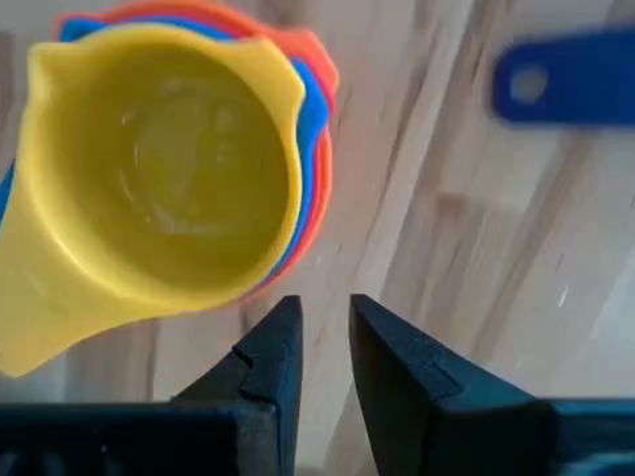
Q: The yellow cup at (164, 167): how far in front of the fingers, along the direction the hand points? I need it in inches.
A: 1.5 inches
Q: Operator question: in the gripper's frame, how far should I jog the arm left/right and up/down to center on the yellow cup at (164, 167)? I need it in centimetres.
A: Left 5.0 centimetres, then up 3.0 centimetres
